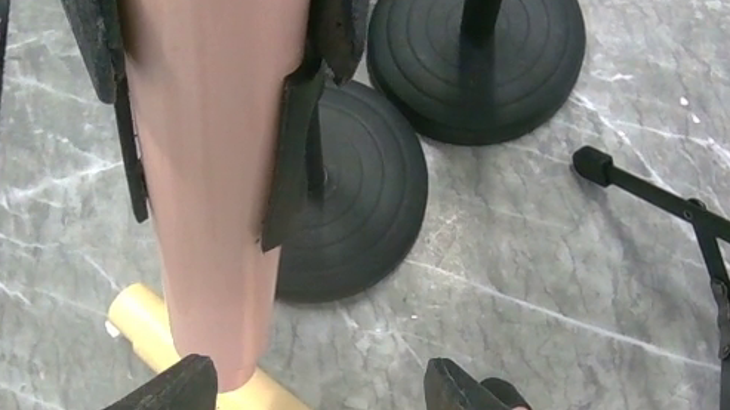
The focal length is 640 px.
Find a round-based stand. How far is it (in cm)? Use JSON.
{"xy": [360, 224], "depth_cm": 30.5}
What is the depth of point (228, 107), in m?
0.12
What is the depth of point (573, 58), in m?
0.31
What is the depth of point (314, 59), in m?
0.12
